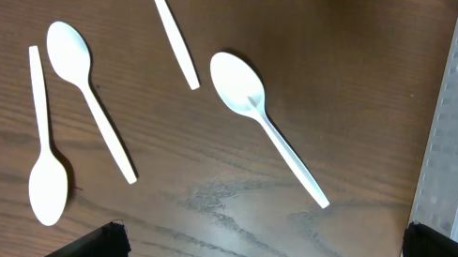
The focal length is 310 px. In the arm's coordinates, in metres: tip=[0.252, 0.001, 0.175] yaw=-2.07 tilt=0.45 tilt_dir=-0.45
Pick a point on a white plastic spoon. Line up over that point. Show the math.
White plastic spoon: at (48, 180)
Going straight down, the gripper lands at: (266, 167)
Offset right in the image ≈ -0.203 m
Offset up in the image ≈ -0.014 m
Image right, in the arm's axes = (cos(yaw), sin(yaw)) = (cos(-2.07), sin(-2.07)) = (-0.479, -0.878)
Image up, in the arm's axes = (-sin(yaw), cos(yaw)) = (0.878, -0.479)
Move = offset right × image right + offset up × image up = -0.203 × (-0.479, -0.878) + (-0.014) × (0.878, -0.479) = (0.085, 0.185) m
Target = tip + move = (0.252, 0.001) + (0.085, 0.185) = (0.337, 0.186) m
Distance to move = √(0.085² + 0.185²) = 0.204 m
Lined up before moving (within 0.02 m)? 0.204 ≥ 0.02, so no
